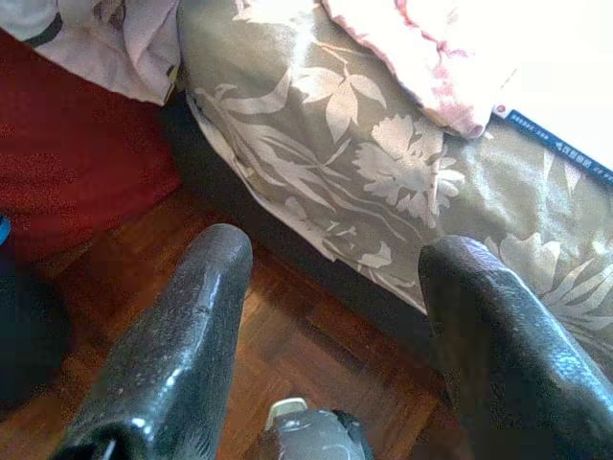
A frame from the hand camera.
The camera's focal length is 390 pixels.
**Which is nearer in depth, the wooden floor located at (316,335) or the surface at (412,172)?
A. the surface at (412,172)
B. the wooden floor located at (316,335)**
A.

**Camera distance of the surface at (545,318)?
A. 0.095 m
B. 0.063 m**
B.

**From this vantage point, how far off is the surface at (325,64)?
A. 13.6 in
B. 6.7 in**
A.

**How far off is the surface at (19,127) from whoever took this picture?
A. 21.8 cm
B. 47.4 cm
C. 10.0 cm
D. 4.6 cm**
B.

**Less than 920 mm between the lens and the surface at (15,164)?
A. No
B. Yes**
B.

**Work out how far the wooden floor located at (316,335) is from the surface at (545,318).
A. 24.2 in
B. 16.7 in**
A.

